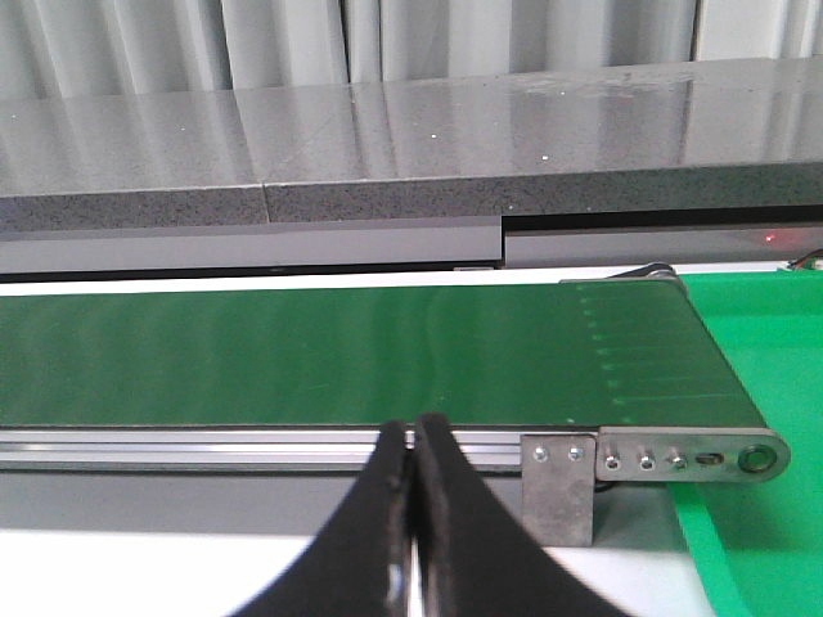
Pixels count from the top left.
1. in the cam frame, jaws up or down toward the green tray at (752,536)
down
2. depth from camera for the green tray at (752,536)
Answer in m. Digits only.
0.311
3. Please say if the green tray at (752,536) is on the left or right of the tool.
right
